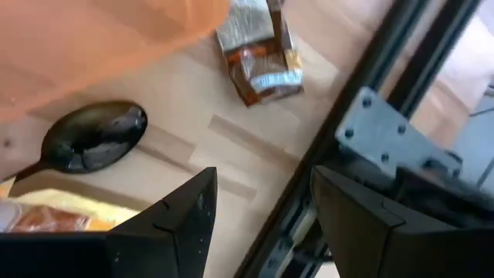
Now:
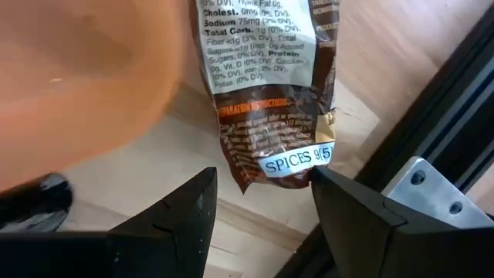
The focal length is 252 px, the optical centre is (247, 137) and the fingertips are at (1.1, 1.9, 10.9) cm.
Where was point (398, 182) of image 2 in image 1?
[354, 105]
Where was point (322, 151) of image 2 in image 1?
[293, 76]
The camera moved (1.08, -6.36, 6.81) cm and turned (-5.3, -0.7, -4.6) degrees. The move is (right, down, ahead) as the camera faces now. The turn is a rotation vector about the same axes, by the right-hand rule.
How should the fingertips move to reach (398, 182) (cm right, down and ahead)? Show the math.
Same point in image 1: (354, 105)
Lens distortion: small
Without the rotation = (354, 105) rotated by (5.3, 0.7, 4.6) degrees = (362, 90)
Shift in y = 90 − 182 = -92 px
Pixels from centre = 90 − 137 = -47 px
Depth = (focal length × move down − pixels from centre × move ahead) / shift = (252 × (-6.36) − (-47) × 6.81) / (-92) = (-1602.72 − (-320.07)) / (-92) = -1282.65 / (-92) = 13.9 cm
Right of the camera ≈ 8.5 cm
Down from the camera ≈ 2.5 cm
From the fingertips = (right, down, depth) − fingertips = (8.5, 2.5, 13.9) − (1.1, 1.9, 10.9) = (7.4, 0.6, 3.0) cm
Between the fingers? no
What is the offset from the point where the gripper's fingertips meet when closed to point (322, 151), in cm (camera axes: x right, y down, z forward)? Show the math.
Same point in image 1: (293, 76)
Lens distortion: small
Without the rotation = (293, 76) rotated by (5.3, 0.7, 4.6) degrees = (303, 55)
Shift in y = 55 − 151 = -96 px
Pixels from centre = 55 − 137 = -82 px
Depth = (focal length × move down − pixels from centre × move ahead) / shift = (252 × (-6.36) − (-82) × 6.81) / (-96) = (-1602.72 − (-558.42)) / (-96) = -1044.3 / (-96) = 10.9 cm
Right of the camera = (x − centre x) × depth / focal length = (322 − 247) × 10.9 / 252 = 3.2 cm
Down from the camera = (y − centre y) × depth / focal length = (151 − 137) × 10.9 / 252 = 0.6 cm
From the fingertips = (right, down, depth) − fingertips = (3.2, 0.6, 10.9) − (1.1, 1.9, 10.9) = (2.1, -1.3, 0.0) cm
Between the fingers? maybe
